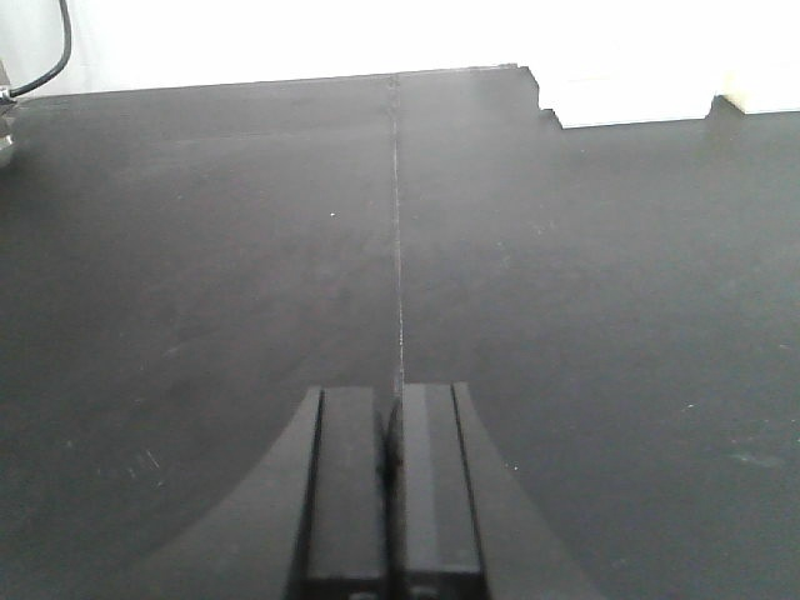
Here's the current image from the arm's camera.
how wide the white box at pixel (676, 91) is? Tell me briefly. Approximately 4.8 cm.
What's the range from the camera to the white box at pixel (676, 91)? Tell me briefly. Close to 55.4 cm.
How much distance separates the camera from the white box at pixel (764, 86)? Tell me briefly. I'd estimate 54.9 cm.
